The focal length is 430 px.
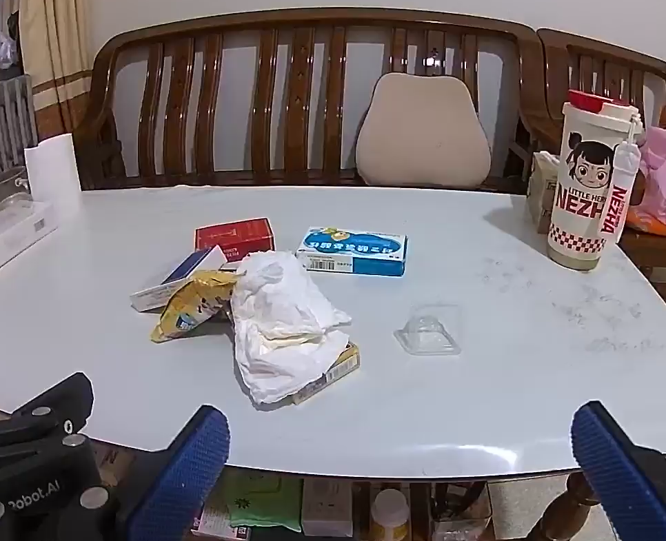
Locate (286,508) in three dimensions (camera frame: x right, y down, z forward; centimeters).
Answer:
(-7.0, 30.0, 47.9)

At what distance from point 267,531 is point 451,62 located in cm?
143.4

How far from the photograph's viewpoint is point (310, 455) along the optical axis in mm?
245

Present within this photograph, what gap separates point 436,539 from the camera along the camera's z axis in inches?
18.05

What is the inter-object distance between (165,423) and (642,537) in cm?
28.2

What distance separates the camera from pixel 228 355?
1.060 ft

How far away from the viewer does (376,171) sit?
4.021 ft

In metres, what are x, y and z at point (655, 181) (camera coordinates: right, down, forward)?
(0.858, -0.258, 0.888)

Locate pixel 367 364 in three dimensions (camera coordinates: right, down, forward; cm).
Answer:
(2.5, 7.0, 30.9)

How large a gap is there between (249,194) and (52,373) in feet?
1.297

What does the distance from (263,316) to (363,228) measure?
24.7cm

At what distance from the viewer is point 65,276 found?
434mm

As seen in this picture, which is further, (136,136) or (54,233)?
(136,136)

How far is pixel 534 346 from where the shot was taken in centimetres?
31.3

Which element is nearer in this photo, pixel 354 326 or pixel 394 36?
pixel 354 326

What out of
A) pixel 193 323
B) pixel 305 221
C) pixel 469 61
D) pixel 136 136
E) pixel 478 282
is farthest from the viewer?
pixel 136 136

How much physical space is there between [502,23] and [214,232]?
128.9 cm

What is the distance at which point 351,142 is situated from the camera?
4.622ft

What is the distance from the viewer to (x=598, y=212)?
0.366m

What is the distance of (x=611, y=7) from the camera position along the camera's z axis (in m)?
1.106

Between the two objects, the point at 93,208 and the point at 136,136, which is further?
the point at 136,136

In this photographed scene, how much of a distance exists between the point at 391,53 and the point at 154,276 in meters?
1.212

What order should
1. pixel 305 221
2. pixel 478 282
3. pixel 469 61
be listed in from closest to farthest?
pixel 478 282
pixel 305 221
pixel 469 61
